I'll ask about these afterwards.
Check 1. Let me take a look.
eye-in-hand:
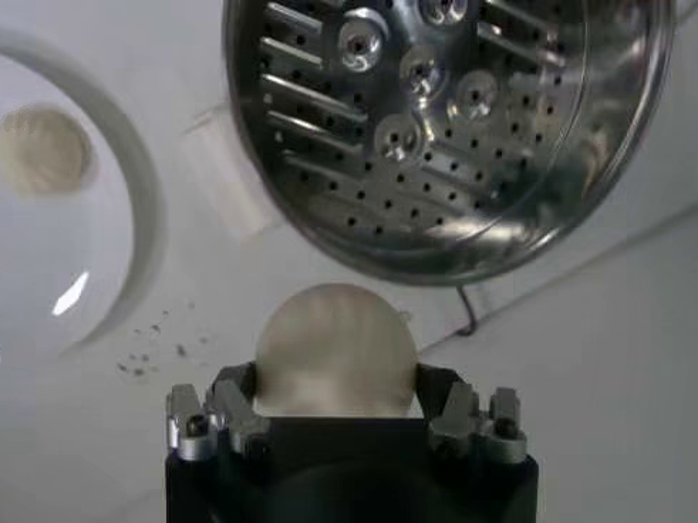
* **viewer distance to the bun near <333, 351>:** 21.7 cm
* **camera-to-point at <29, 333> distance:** 47.9 cm
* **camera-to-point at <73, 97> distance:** 43.6 cm
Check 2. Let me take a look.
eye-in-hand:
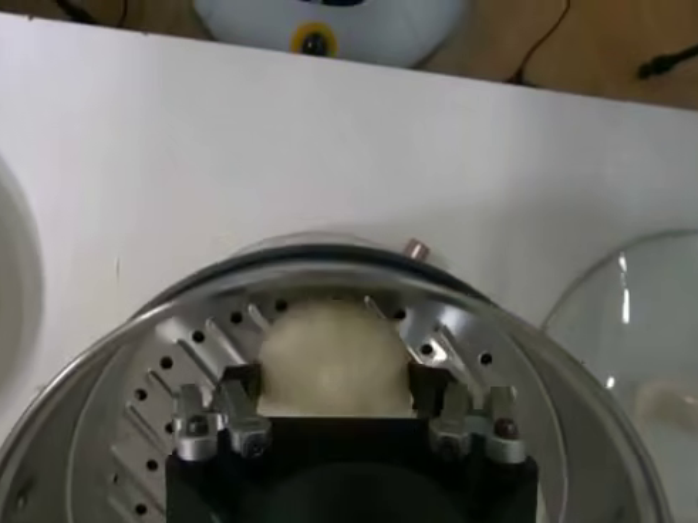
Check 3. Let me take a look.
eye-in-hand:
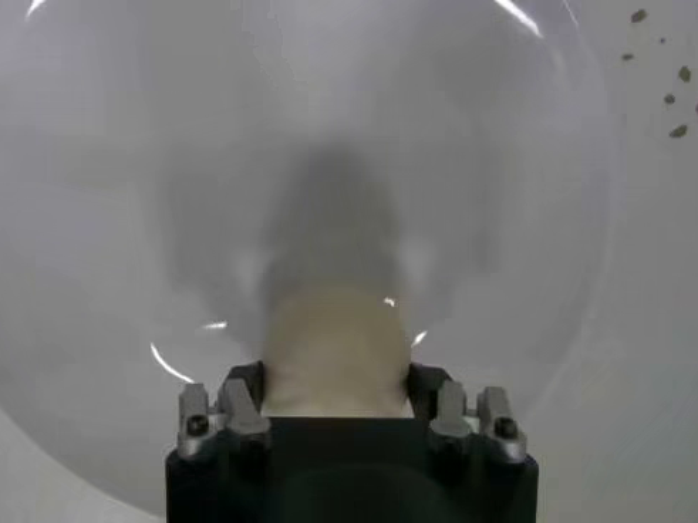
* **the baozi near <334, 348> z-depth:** 21.5 cm
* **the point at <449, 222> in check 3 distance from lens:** 24.5 cm
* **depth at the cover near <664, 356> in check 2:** 43.0 cm
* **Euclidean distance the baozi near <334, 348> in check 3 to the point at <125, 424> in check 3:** 11.3 cm
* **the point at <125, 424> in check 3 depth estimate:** 22.5 cm
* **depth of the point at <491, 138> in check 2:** 39.8 cm
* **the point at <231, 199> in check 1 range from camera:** 31.1 cm
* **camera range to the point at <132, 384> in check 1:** 52.4 cm
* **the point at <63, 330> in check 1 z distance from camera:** 48.5 cm
